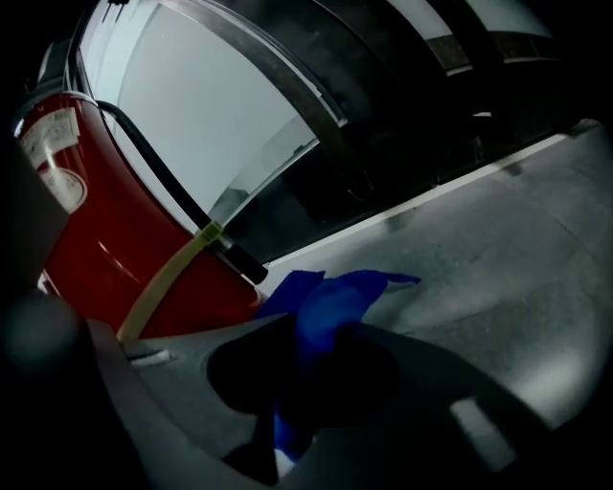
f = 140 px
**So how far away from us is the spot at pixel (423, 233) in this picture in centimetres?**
Depth: 16.1 cm.

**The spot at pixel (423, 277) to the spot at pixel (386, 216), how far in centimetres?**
Looks like 13.9 cm.

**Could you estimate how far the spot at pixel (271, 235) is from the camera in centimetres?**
35.0 cm or so.

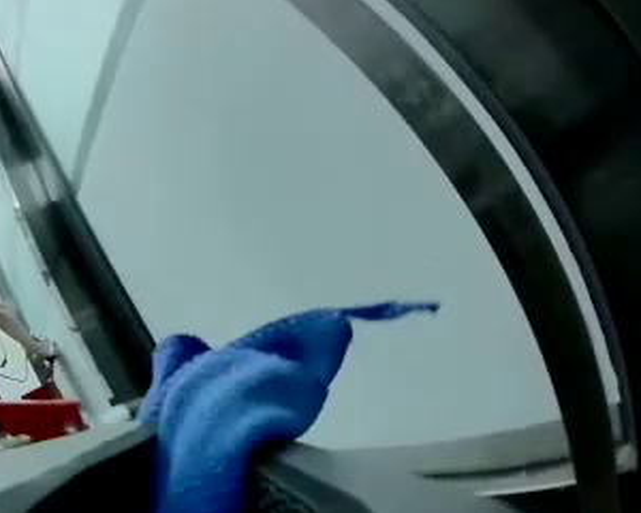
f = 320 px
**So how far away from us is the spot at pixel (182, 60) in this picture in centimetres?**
Depth: 31.8 cm.

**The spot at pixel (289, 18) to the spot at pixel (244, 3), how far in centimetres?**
Looks like 5.5 cm.

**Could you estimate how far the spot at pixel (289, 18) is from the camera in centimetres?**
25.5 cm or so.

